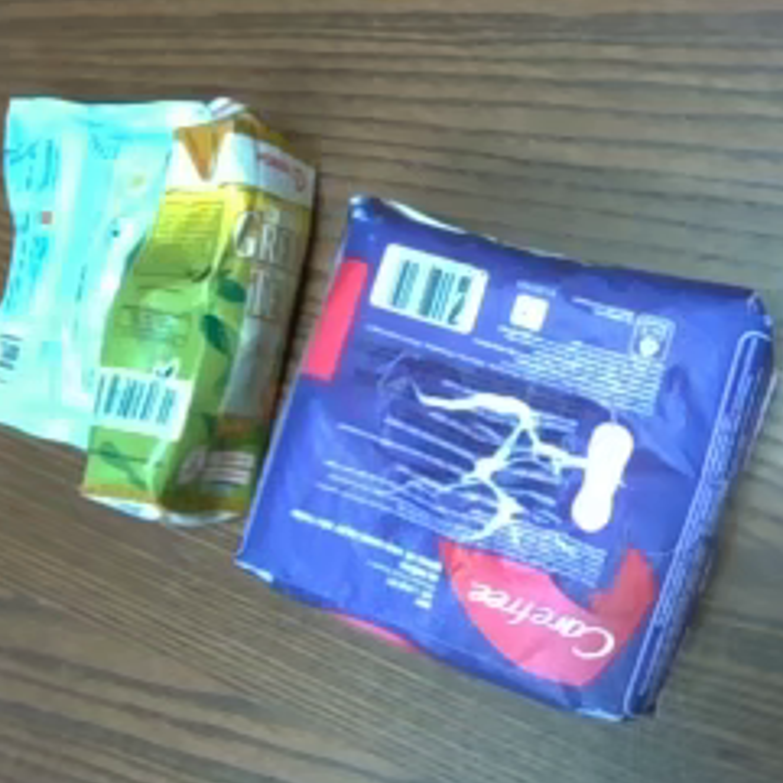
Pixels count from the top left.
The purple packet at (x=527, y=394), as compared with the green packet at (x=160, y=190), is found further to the right in the image.
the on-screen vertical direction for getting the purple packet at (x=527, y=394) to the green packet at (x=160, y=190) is up
